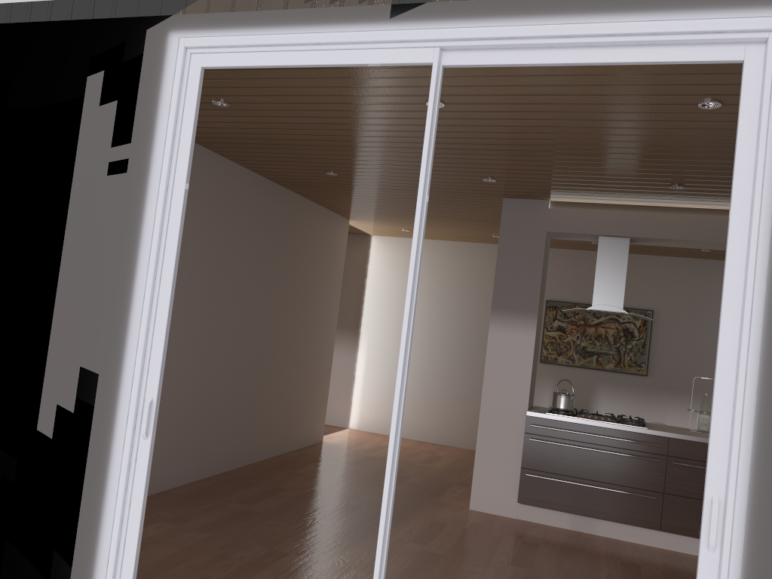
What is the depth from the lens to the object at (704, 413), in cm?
547.3
